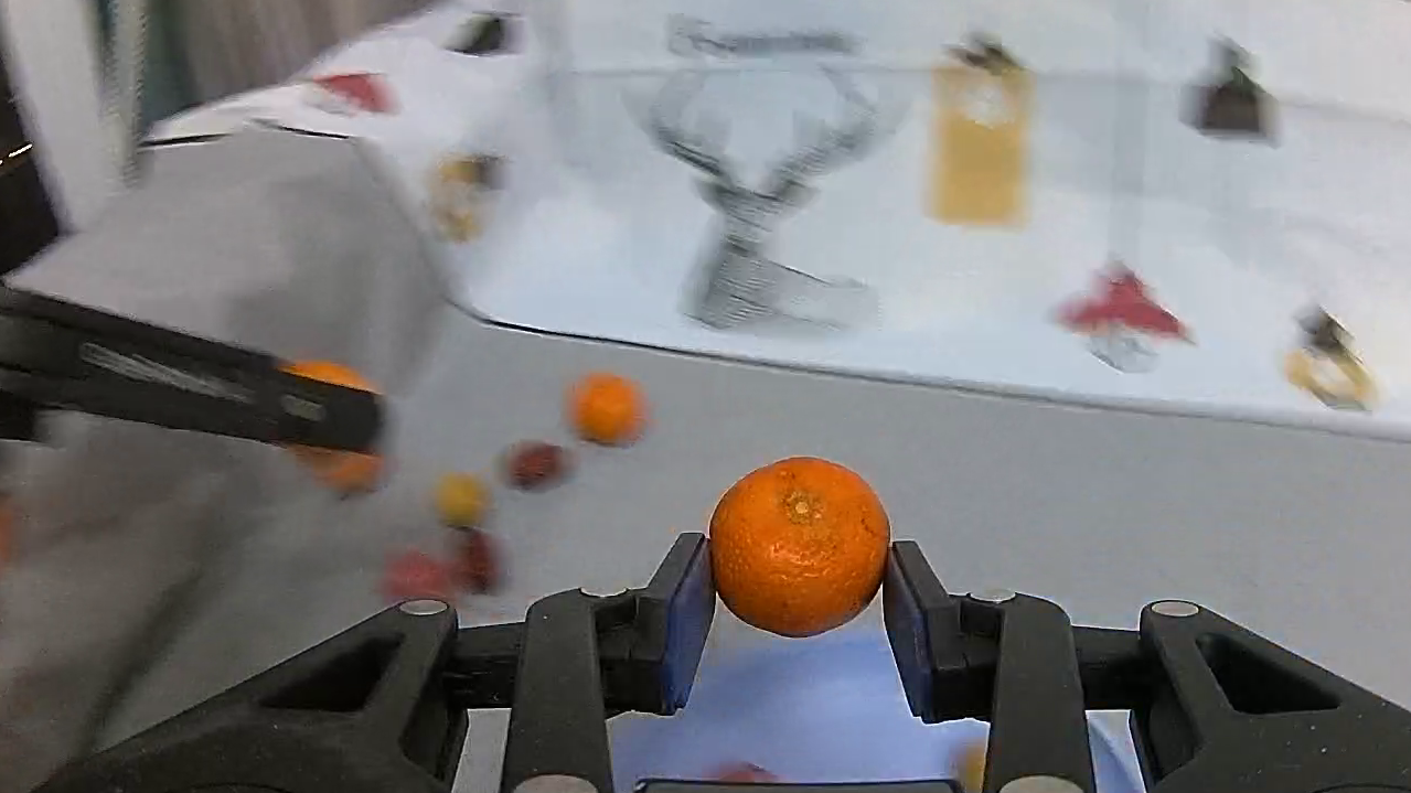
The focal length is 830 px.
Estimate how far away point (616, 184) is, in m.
0.604
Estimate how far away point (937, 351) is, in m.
0.482
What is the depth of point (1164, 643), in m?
0.081
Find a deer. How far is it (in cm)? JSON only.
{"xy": [737, 289], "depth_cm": 53.9}
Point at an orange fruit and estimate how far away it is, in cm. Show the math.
Pixel: (798, 533)
Endpoints: (799, 458), (799, 635)
Apparent size = 635 - 458 = 177 px
Real size: about 3.1 cm
Distance from the camera = focal length * real size / apparent size = 830 * 3.1 / 177 = 14.5 cm
